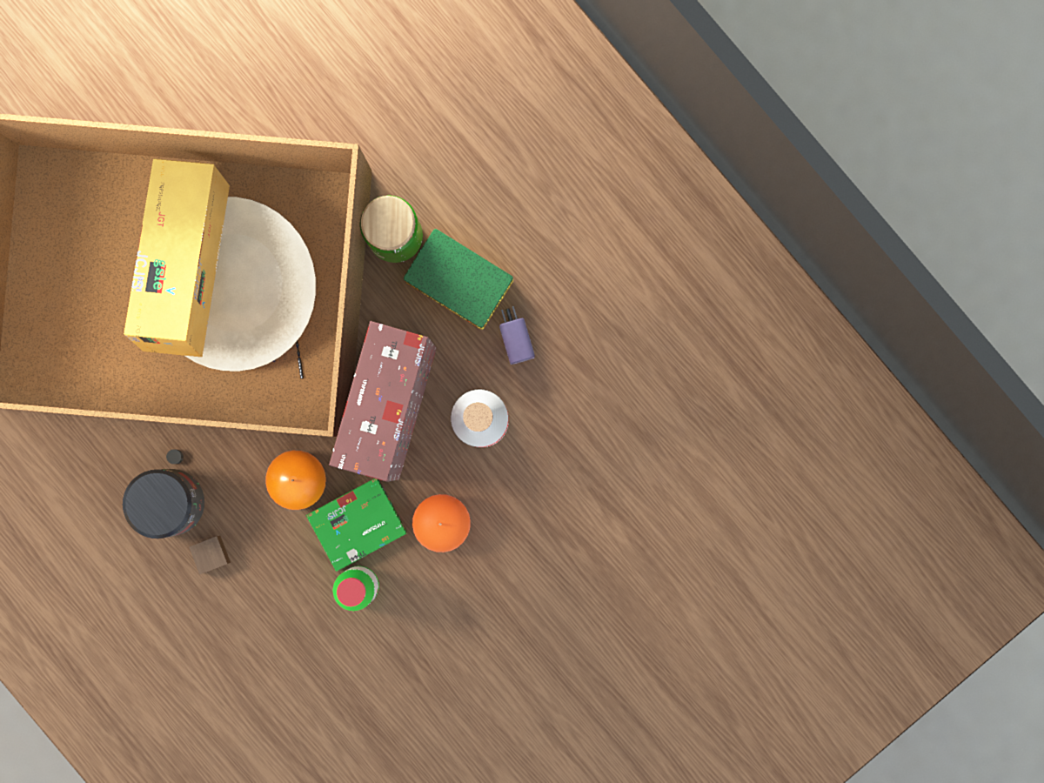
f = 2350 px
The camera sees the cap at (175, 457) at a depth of 2.59 m.
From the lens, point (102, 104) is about 2.62 m away.
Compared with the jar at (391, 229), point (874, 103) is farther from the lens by 0.77 m.
